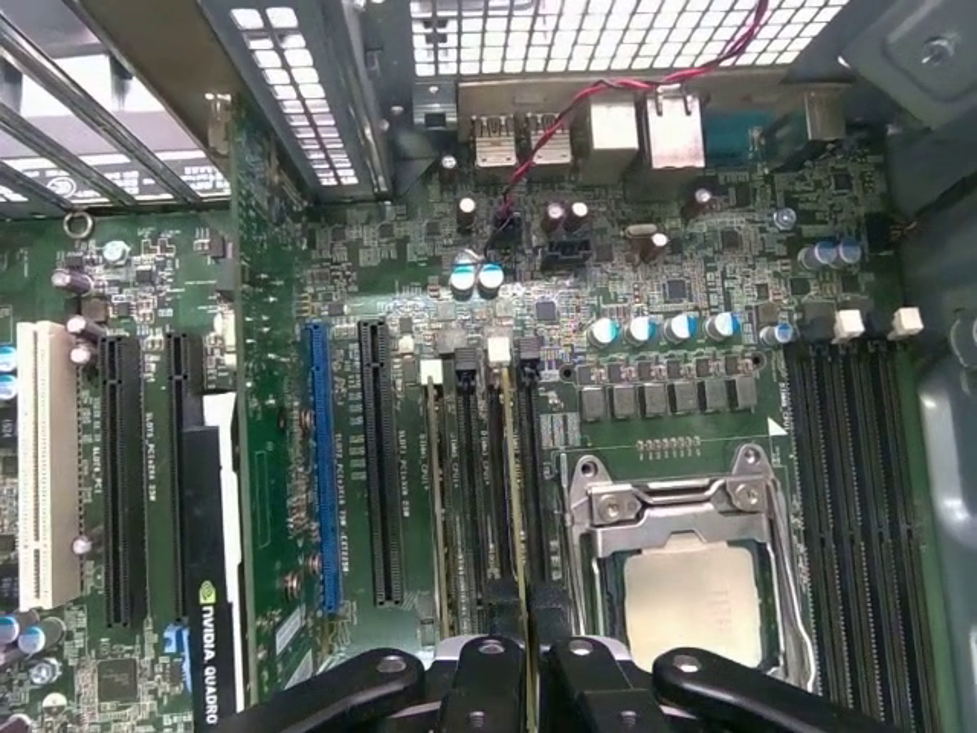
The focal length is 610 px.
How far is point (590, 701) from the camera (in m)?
0.092
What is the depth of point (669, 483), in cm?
19.8
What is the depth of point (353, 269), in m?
0.203
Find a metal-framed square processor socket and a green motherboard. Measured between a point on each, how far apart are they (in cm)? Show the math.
Metal-framed square processor socket: pixel (686, 590), depth ≈ 19.2 cm
Green motherboard: pixel (686, 306), depth ≈ 20.8 cm
Offset in the image plane ≈ 9.3 cm
Depth offset = 20.8 − 19.2 = 1.6 cm
Straight-line distance = √(offset in the image plane² + depth offset²) = √(9.3² + 1.6²) = 9.4 cm
